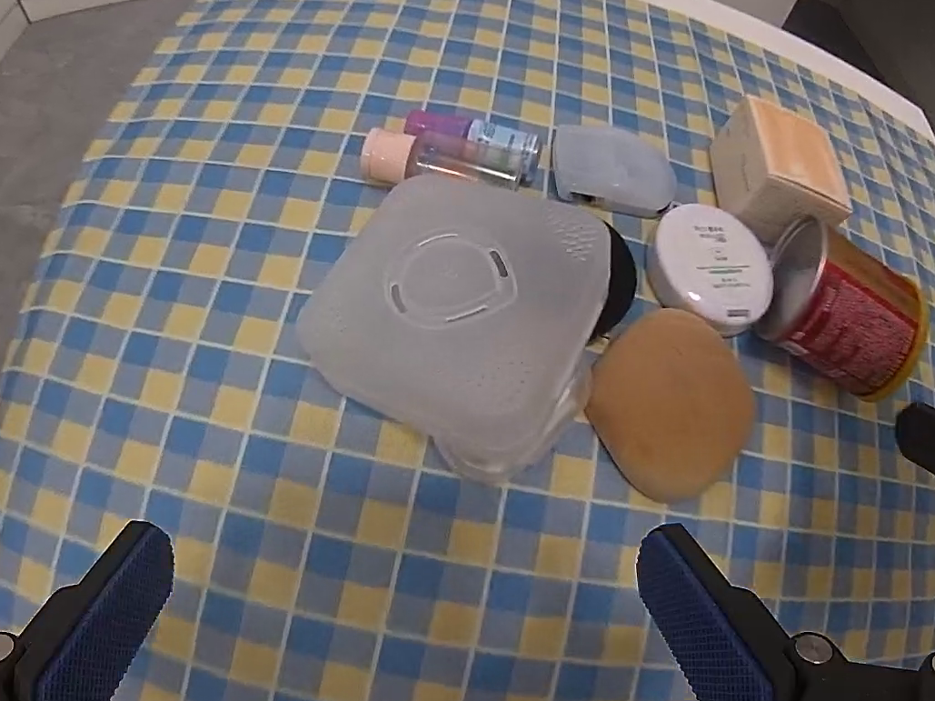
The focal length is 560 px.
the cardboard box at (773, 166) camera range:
17.5 centimeters.
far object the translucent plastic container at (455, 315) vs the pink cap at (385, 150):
The pink cap.
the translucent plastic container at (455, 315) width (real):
8.8 centimeters.
